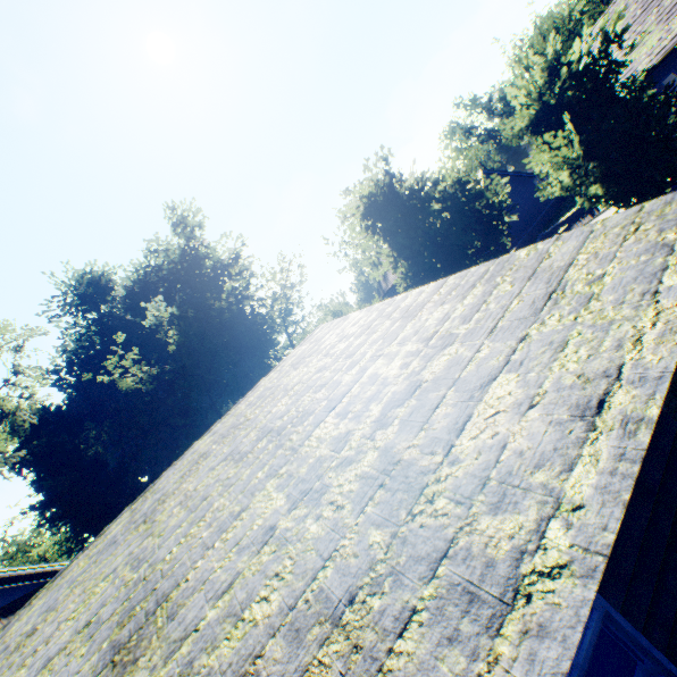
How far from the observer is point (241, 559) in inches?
116

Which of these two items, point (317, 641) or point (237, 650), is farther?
point (237, 650)

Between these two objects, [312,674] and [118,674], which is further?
[118,674]

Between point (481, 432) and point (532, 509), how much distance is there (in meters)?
0.66

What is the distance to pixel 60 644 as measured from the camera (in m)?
3.92

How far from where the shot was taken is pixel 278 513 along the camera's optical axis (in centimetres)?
313

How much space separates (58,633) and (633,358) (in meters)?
6.27

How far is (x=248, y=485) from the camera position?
4.06 metres

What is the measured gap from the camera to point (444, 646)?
4.79 ft

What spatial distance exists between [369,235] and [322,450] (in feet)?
37.6

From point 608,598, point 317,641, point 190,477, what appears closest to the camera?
point 317,641

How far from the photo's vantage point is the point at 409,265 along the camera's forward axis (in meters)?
12.6

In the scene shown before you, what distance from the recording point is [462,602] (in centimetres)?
155

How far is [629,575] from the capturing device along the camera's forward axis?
3.13m

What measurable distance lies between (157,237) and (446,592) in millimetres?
58014

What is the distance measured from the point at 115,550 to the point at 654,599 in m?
6.44

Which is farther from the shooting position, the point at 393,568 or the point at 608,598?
the point at 608,598

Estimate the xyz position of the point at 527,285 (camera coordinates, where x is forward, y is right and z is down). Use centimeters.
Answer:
(351, 183, -51)

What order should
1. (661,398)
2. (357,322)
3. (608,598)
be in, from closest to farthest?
(661,398) → (608,598) → (357,322)

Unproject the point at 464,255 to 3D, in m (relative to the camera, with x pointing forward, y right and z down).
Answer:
(12.01, 4.15, -2.77)

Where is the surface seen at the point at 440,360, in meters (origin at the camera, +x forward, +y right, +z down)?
(3.45, 0.96, 0.21)

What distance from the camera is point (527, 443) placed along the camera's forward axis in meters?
1.99

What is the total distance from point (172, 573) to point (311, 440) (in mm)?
1823
